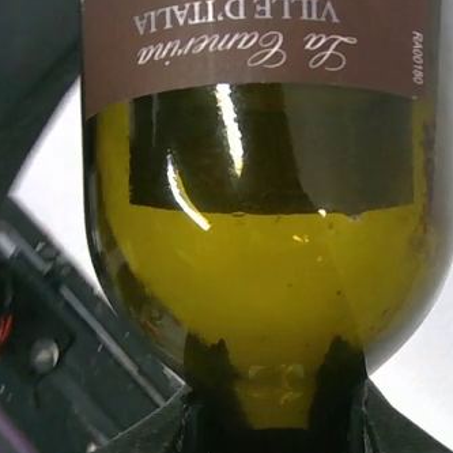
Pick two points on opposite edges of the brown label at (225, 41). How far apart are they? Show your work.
Actual size ≈ 6.7 cm
Endpoints: (83, 44), (426, 37)
Apparent size = sqrt((426 - 83)^2 + (44 - 37)^2) = 343 px
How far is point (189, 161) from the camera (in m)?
0.094
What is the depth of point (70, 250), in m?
0.504
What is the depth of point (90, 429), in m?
0.500
